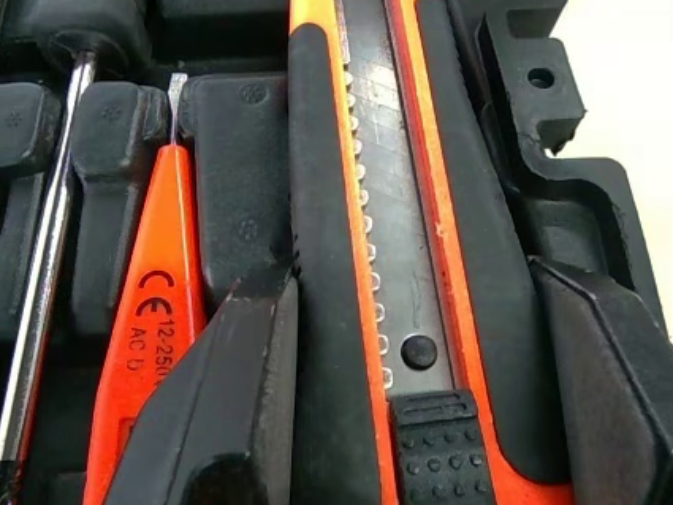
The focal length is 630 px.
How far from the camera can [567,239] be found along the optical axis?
4.09 inches

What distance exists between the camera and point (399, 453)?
79 millimetres

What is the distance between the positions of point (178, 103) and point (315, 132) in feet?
0.102

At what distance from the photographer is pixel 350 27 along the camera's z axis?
124 millimetres

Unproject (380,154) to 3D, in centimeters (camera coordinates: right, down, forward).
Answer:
(0.8, -1.7, 11.0)

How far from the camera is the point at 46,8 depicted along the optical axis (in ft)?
0.430

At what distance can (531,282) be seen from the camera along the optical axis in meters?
0.092

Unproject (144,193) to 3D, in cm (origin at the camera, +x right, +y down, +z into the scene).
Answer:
(-3.5, -1.1, 11.8)

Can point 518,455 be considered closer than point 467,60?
Yes

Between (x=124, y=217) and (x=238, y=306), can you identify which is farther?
(x=124, y=217)

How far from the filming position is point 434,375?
87mm

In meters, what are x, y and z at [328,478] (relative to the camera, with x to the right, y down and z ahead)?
(-0.001, 0.028, 0.078)

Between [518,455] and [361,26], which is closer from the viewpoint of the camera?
[518,455]

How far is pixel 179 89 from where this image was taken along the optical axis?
12.6cm

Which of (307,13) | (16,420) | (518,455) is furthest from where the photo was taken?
(307,13)

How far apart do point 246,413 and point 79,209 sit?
0.233ft

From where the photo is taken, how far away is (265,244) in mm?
107

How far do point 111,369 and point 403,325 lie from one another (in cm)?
4.5

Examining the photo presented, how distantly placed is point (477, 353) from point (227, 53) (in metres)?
0.093

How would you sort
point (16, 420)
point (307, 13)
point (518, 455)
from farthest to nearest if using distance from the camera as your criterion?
point (307, 13) > point (16, 420) > point (518, 455)

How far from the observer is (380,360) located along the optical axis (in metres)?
0.087

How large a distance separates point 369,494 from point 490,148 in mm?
65

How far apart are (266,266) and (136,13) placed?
71 millimetres
